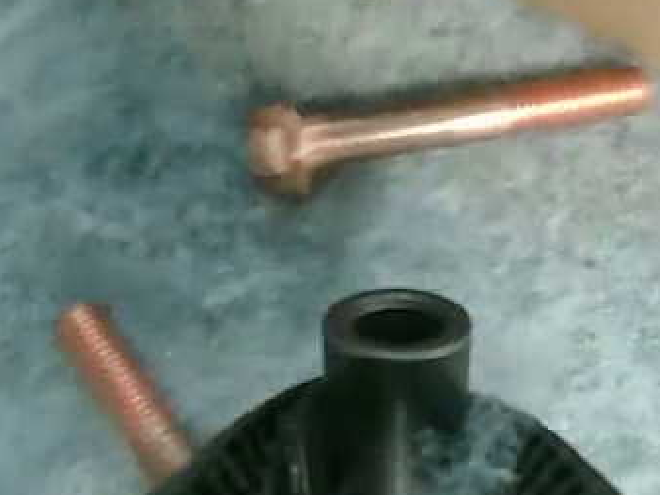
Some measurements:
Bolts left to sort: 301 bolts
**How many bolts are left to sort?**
301 bolts

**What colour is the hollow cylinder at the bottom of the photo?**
The hollow cylinder is black.

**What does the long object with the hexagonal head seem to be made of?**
Metal, with a coppery look

**Checking: how far is the spot @ (397, 360) from my camera right now?**
10.2 centimeters.

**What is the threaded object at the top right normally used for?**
Fastening parts together

**Point (40, 83) from the spot @ (397, 360), distance?**
11.1 centimeters.

